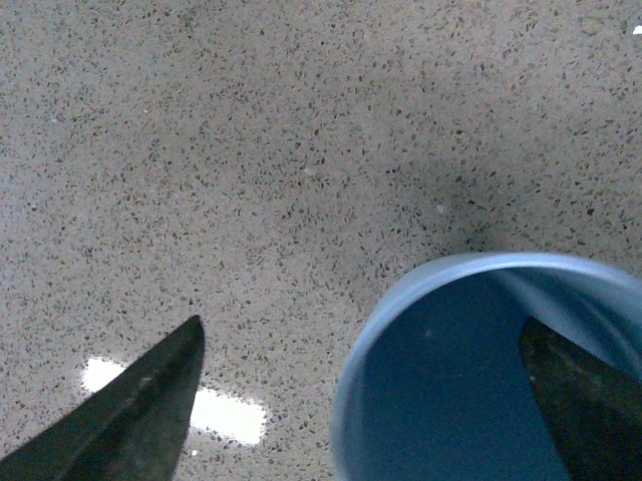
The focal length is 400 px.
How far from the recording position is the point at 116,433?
0.210 ft

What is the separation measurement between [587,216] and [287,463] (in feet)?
0.57

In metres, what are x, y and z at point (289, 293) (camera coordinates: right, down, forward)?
(-0.015, 0.022, 0.191)

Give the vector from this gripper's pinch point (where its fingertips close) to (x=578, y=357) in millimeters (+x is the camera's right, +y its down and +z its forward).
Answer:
(45, 2, -19)

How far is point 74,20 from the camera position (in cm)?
21.6

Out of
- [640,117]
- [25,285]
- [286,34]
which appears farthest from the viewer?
[25,285]

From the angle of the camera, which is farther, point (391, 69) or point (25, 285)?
point (25, 285)

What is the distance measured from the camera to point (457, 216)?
177 millimetres

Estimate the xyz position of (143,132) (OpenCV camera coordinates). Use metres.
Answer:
(-0.092, -0.059, 0.207)

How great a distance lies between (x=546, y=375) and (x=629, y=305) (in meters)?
0.03

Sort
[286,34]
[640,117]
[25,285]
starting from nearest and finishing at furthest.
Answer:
[640,117] → [286,34] → [25,285]

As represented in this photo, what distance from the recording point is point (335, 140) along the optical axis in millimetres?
188

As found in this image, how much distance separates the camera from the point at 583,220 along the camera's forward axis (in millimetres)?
168

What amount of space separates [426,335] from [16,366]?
221 mm

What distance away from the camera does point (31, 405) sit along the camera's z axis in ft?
0.71

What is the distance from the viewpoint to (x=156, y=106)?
0.21 meters

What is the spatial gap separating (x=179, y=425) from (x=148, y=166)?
0.509 ft

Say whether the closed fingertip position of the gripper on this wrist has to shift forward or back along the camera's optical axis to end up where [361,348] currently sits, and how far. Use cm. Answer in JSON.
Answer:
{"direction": "back", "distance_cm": 2.0}

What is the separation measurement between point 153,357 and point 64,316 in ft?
0.56

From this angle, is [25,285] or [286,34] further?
[25,285]

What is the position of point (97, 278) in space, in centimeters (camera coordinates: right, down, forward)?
(-11.8, 1.7, 21.0)

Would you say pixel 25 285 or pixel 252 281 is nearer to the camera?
pixel 252 281

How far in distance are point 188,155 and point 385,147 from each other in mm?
99

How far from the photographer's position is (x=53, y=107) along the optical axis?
0.713 feet

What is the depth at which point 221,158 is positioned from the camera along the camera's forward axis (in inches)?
7.81

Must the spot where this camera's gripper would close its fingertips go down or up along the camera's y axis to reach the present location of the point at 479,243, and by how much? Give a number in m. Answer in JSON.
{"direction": "up", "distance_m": 0.023}

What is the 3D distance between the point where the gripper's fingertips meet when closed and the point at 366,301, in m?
0.08
